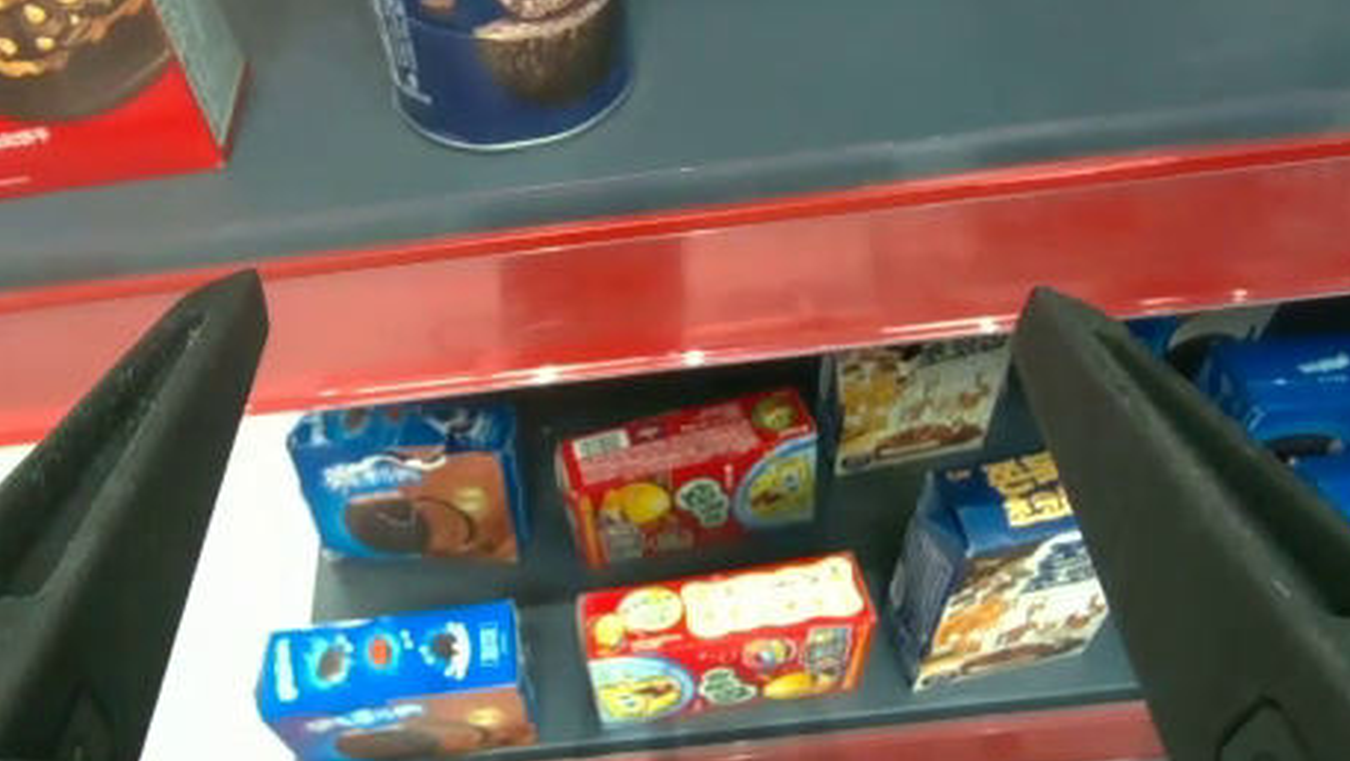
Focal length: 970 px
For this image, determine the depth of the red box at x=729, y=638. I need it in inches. 17.1 in
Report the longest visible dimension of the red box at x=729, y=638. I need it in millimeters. 132 mm
